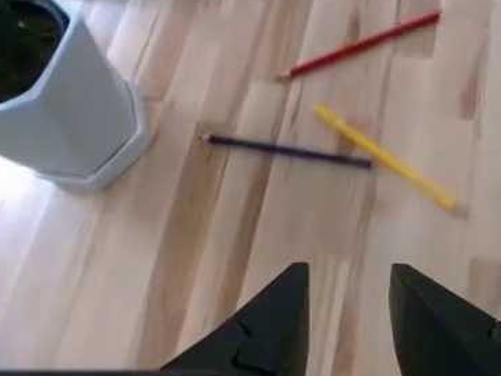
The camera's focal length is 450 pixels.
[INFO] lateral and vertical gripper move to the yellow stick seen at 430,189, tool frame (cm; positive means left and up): (-8.8, -6.0)
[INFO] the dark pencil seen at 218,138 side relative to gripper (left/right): left
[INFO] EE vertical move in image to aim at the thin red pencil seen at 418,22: up
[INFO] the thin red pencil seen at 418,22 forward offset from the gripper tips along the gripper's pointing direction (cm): 38.4
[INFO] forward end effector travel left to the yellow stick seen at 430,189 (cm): 27.2
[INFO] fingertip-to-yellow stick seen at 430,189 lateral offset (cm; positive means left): -8.8
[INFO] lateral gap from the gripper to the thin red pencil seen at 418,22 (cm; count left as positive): -9.0
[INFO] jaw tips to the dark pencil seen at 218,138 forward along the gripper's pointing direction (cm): 33.6
